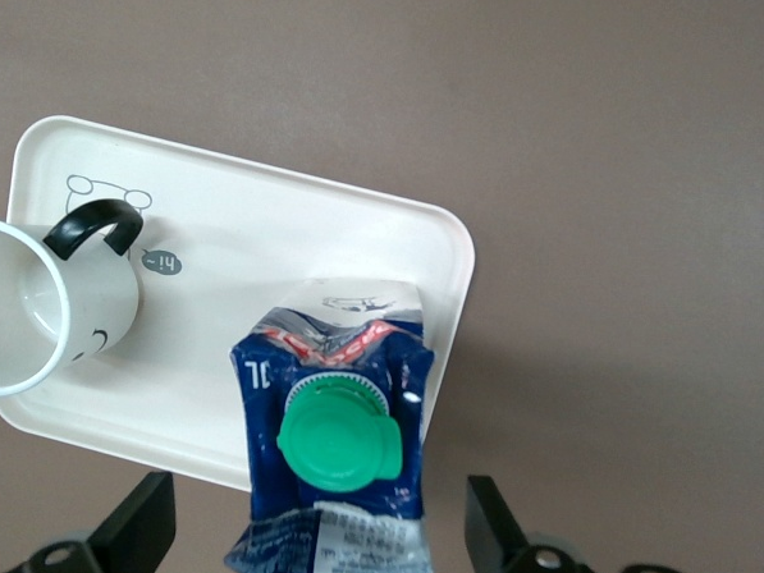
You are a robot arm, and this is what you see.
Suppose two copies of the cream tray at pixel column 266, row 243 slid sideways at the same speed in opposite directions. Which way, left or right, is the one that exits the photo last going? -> Right.
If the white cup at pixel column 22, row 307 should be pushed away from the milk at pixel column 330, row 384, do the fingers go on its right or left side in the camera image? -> Right.
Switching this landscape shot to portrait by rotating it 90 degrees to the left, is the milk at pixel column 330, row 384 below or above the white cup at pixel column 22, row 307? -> Above.
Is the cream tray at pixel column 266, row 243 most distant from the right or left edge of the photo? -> Right.
